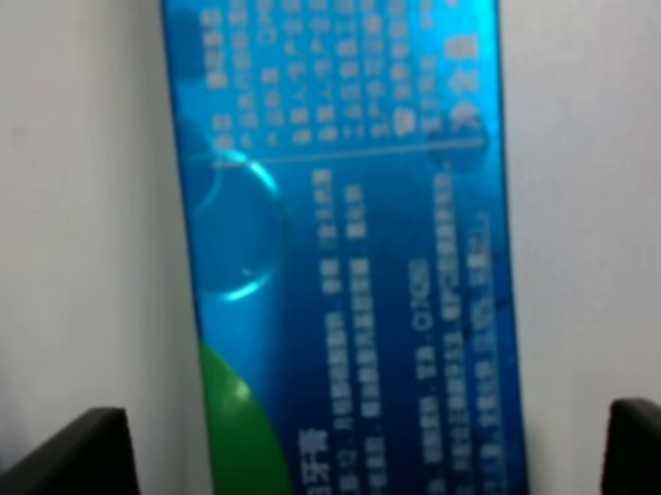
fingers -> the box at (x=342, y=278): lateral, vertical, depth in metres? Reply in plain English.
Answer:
You'd move 0.003 m left, 0.042 m up and 0.024 m back.
